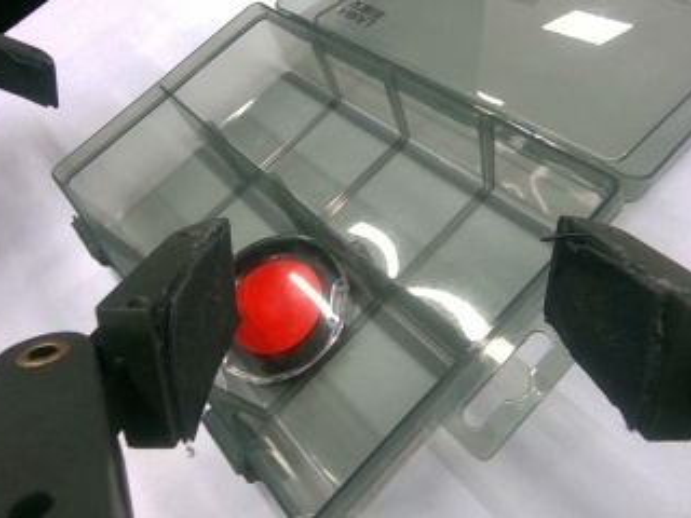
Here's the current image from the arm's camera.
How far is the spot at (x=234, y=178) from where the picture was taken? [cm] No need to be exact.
~24 cm

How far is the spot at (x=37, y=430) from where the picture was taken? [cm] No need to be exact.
~5 cm

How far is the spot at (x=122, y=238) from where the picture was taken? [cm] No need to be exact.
~24 cm

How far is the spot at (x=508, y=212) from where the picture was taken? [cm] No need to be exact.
~18 cm

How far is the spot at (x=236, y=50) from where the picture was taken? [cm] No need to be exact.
~24 cm

